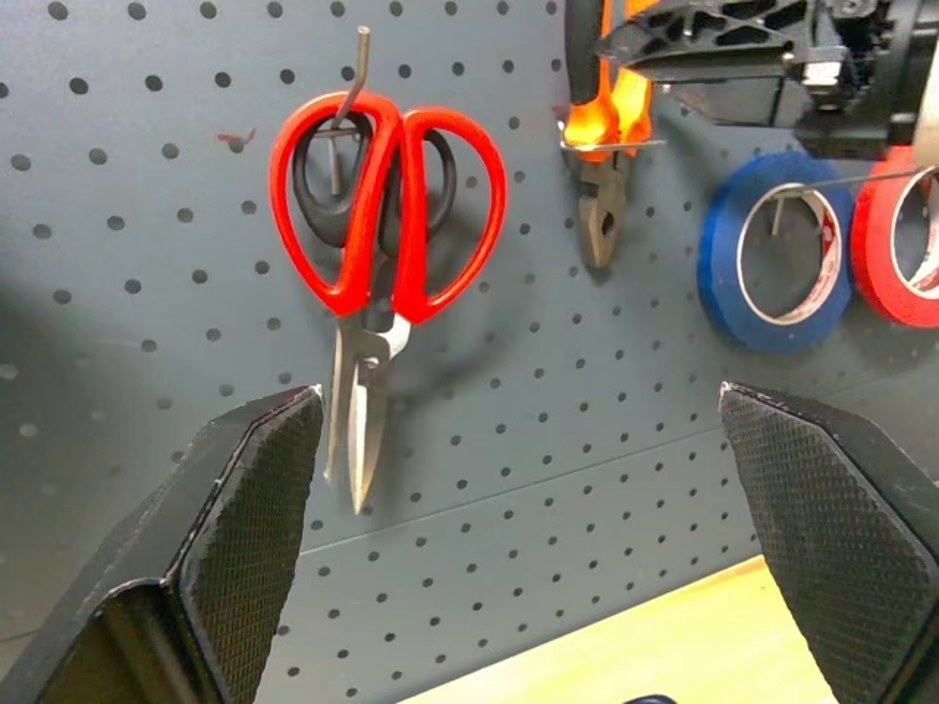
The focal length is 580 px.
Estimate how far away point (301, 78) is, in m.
0.232
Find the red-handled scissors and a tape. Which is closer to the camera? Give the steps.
Red-handled scissors: at (346, 220), depth ≈ 21.8 cm
Tape: at (907, 301), depth ≈ 33.6 cm
Depths: 21.8 < 33.6
Answer: red-handled scissors
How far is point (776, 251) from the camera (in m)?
0.337
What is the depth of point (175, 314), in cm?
23.5
